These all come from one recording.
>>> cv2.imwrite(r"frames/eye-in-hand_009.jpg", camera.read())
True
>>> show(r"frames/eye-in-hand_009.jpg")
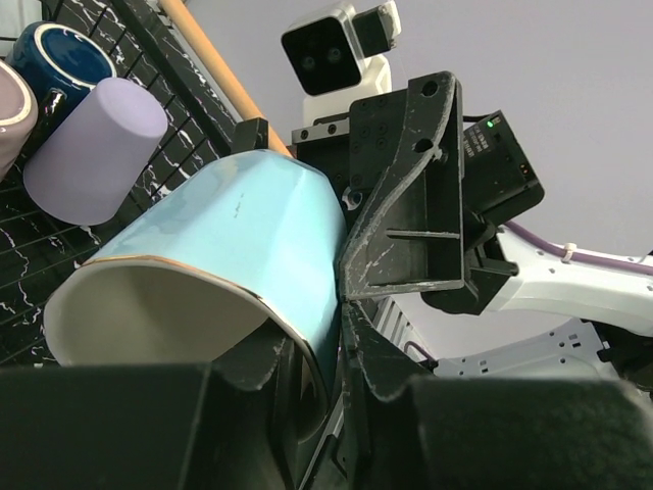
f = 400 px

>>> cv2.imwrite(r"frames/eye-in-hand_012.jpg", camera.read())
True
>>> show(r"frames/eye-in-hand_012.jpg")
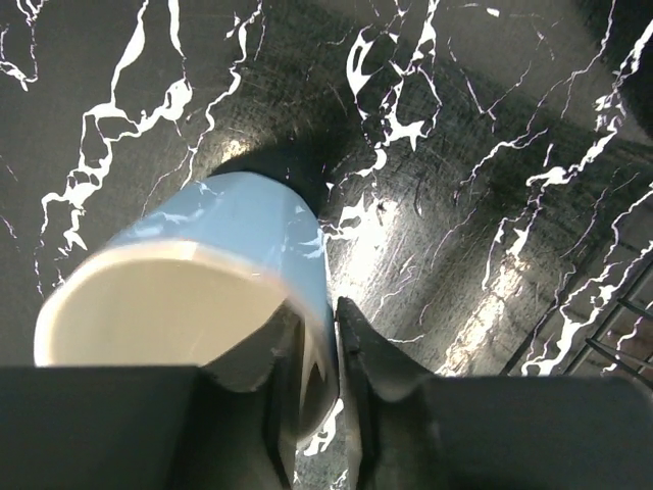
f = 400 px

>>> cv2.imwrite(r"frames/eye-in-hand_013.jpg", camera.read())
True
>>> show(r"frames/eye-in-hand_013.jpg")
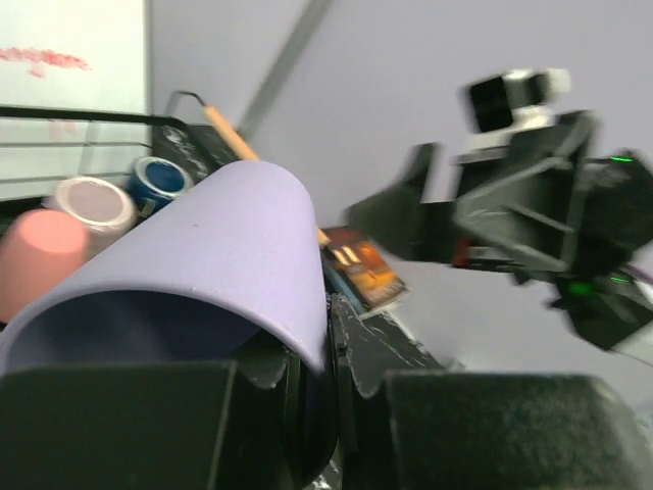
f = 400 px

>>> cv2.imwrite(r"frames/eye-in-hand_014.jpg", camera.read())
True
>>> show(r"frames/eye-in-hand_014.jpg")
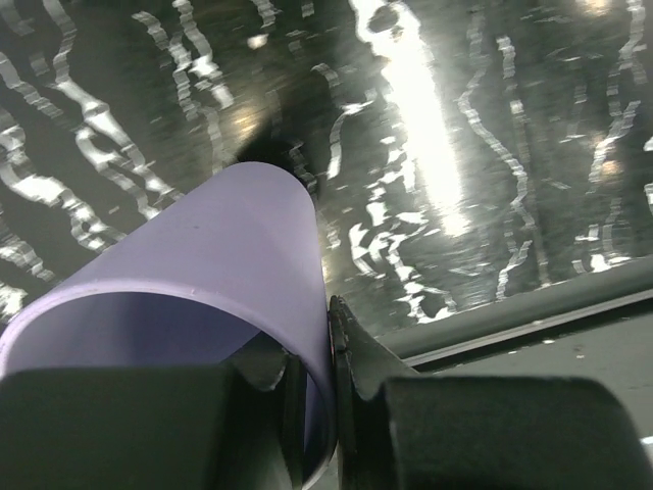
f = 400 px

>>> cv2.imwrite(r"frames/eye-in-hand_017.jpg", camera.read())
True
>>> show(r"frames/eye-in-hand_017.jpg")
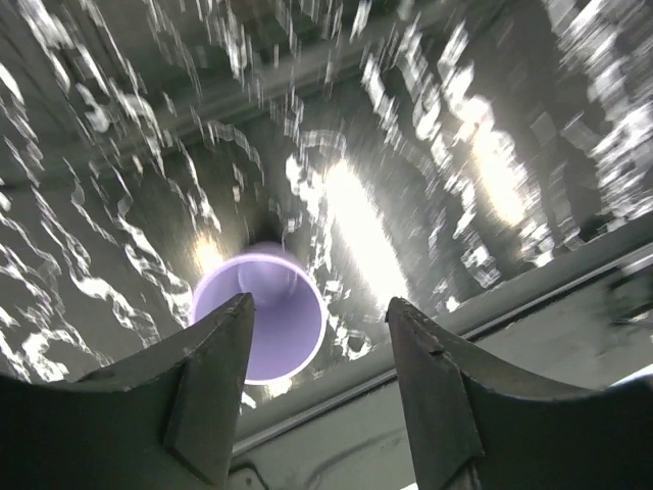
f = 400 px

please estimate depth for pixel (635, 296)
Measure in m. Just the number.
0.410
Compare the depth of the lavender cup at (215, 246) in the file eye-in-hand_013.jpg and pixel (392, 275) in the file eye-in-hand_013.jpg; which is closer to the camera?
lavender cup at (215, 246) in the file eye-in-hand_013.jpg
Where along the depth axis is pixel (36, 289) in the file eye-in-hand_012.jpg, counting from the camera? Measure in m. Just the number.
0.224
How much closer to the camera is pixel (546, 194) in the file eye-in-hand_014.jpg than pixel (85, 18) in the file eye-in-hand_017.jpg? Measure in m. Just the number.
0.098
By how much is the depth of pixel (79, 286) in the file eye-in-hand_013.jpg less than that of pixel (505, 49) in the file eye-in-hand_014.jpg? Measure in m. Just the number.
0.112
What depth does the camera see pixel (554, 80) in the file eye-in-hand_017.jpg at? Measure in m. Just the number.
0.369
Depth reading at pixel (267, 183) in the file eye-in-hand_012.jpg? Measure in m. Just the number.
0.194
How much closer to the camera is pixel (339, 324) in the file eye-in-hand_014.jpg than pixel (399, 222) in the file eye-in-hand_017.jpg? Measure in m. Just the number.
0.269
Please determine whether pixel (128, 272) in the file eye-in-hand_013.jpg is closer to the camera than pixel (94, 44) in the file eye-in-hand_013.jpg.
yes
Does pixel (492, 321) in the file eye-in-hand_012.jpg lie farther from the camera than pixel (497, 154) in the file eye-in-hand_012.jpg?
yes
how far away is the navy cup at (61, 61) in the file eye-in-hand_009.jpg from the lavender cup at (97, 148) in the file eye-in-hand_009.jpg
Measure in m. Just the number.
0.101
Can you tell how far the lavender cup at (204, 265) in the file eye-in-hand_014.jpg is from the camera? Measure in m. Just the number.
0.089
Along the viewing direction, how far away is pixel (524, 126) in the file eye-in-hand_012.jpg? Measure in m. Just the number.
0.195
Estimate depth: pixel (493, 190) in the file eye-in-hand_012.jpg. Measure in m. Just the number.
0.207
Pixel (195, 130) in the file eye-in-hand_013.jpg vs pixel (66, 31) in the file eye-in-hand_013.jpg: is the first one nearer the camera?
no
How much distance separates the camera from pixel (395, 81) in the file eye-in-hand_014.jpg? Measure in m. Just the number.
0.202
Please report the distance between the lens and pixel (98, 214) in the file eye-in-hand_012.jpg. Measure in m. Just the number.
0.209
